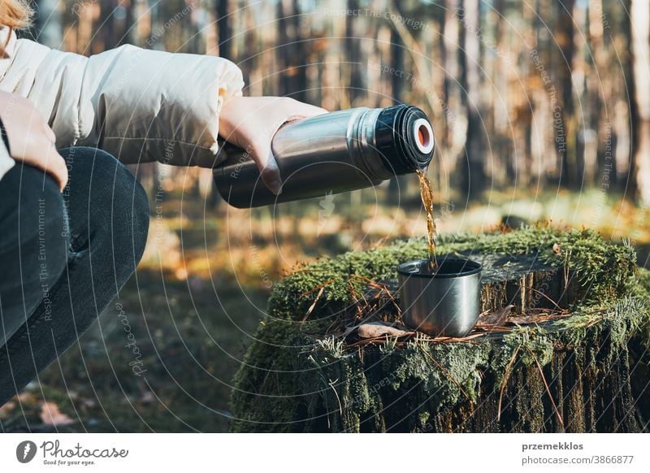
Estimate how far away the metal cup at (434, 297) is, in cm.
183.1
